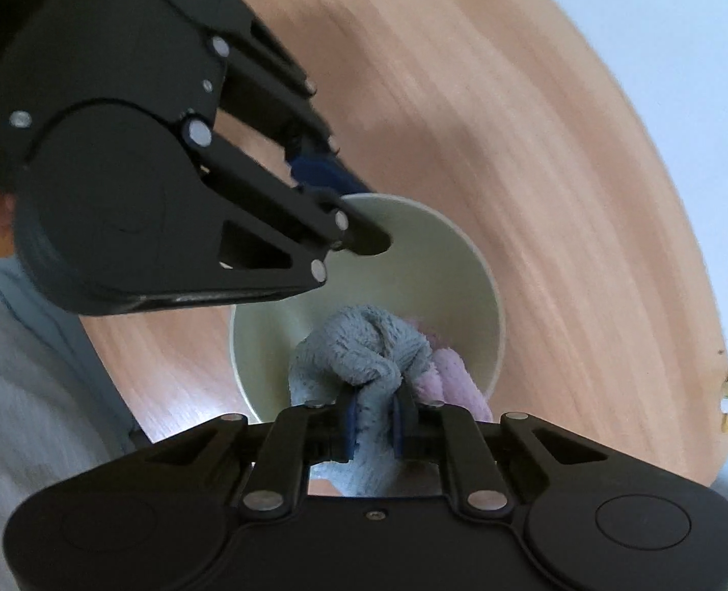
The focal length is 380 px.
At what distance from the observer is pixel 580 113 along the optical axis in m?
0.275

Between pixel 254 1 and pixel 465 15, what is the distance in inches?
7.15

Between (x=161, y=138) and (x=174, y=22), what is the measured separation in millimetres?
46

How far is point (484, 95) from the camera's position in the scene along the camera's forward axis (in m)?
0.258

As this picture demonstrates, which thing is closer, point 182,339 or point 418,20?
point 182,339

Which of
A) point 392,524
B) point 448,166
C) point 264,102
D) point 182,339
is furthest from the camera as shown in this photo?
point 448,166

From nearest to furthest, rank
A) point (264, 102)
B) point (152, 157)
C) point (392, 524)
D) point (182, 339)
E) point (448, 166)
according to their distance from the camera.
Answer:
point (392, 524) → point (152, 157) → point (264, 102) → point (182, 339) → point (448, 166)

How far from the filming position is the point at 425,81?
24.9cm

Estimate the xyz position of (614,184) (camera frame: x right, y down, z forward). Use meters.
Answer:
(0.225, -0.102, 0.277)

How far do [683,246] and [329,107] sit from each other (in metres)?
0.374

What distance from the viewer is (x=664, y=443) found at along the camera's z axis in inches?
10.91

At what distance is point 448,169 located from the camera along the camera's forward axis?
0.249m

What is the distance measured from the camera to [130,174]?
0.214 ft

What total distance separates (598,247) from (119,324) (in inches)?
14.28

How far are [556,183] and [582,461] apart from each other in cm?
25.7

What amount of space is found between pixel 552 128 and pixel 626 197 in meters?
0.098

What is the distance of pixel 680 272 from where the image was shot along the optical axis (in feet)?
0.948

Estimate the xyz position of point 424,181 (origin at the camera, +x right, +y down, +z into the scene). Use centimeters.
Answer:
(4.0, -7.7, 24.5)

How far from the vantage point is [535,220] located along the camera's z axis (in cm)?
25.9

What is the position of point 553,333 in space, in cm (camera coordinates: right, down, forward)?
(14.1, 2.8, 25.7)

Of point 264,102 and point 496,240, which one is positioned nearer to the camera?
point 264,102

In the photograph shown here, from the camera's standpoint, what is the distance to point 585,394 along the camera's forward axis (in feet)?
0.856
